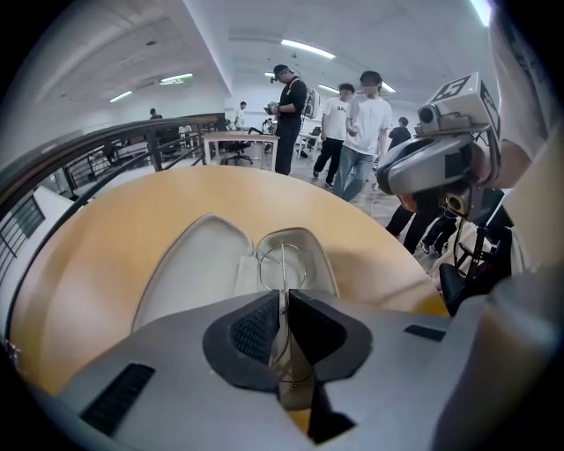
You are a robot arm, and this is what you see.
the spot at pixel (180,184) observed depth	11 inches
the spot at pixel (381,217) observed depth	69 inches
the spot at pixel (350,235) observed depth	9 inches
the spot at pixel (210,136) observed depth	53 inches
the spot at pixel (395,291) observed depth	6 inches
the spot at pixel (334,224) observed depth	10 inches
